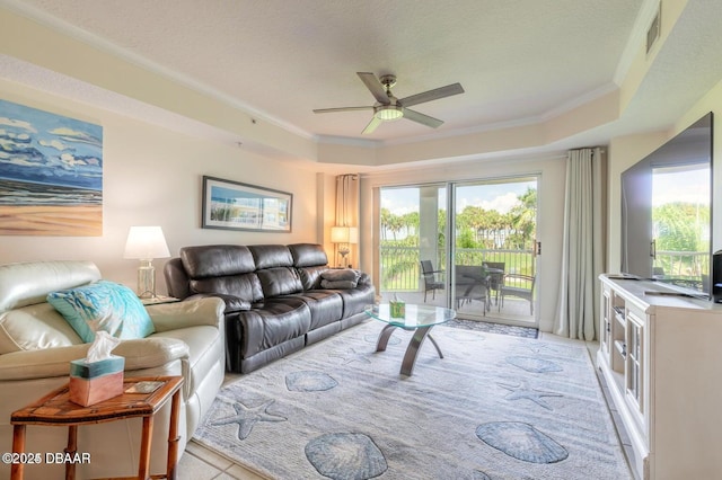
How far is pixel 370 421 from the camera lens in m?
2.04

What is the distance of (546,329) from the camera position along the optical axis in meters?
4.20

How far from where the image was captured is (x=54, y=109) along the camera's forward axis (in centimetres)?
253

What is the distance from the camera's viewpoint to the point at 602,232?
381 centimetres

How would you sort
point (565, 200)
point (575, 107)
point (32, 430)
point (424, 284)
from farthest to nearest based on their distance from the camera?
point (424, 284)
point (565, 200)
point (575, 107)
point (32, 430)

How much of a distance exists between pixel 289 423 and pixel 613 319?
243 centimetres

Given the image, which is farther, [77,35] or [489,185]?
[489,185]

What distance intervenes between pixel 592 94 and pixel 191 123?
3796mm

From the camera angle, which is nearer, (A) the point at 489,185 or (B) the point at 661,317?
(B) the point at 661,317

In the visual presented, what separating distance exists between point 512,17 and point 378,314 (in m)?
2.46

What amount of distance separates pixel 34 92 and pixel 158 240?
1321mm

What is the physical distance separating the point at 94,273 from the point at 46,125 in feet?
4.04

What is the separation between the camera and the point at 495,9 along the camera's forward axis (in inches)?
78.5

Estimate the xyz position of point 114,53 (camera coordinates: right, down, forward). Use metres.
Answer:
(-1.80, -1.36, 2.44)

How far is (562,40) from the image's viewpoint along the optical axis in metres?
2.30

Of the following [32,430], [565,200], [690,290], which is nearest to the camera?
[32,430]

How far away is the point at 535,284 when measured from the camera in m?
4.38

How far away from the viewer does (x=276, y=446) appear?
1.80m

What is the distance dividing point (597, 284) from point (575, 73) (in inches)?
92.9

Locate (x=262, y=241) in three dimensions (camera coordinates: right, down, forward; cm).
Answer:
(-133, 2, 450)

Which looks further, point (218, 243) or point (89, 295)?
point (218, 243)

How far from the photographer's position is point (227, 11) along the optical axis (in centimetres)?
204

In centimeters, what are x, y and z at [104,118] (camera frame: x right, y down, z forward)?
(-217, -103, 283)
